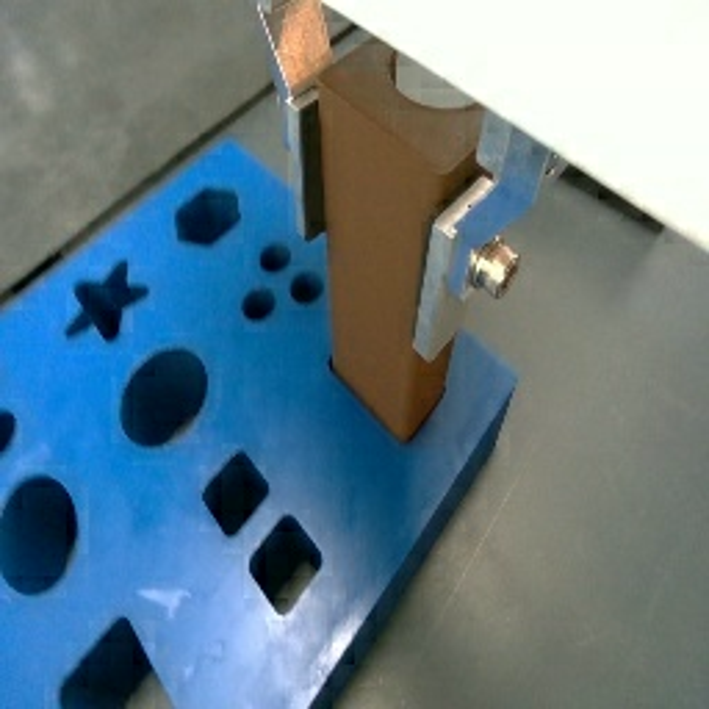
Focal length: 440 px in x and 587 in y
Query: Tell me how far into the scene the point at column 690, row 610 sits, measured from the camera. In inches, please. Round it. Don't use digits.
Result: Eight inches.
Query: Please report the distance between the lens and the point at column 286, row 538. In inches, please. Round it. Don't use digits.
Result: Eight inches.
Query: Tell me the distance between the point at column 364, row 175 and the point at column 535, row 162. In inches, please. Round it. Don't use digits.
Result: Two inches.
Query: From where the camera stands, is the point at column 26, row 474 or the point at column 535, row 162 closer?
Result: The point at column 535, row 162.
